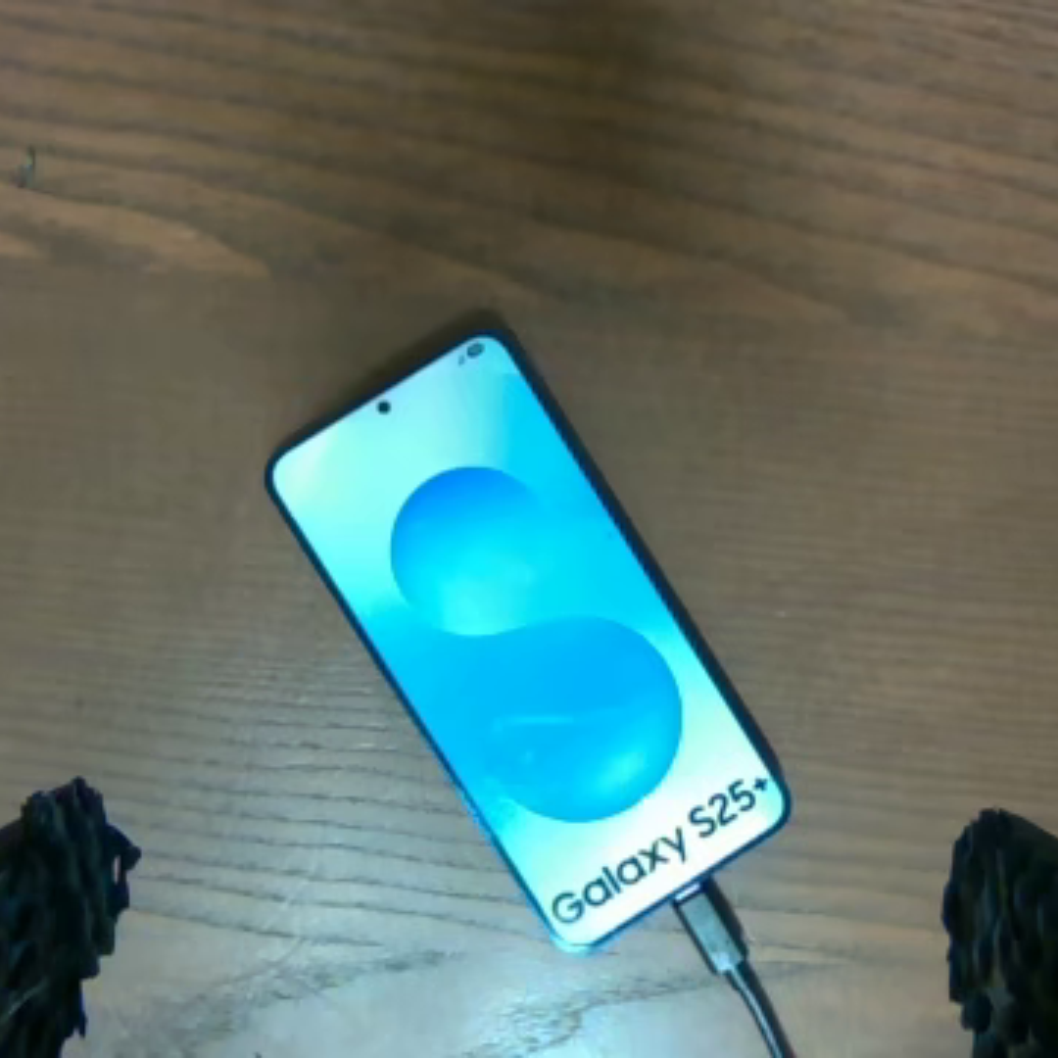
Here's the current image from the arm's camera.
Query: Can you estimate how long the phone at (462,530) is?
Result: About 15.5 cm, I think.
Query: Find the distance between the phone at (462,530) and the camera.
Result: 25.1 cm, roughly.
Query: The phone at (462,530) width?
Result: Roughly 7.5 cm.
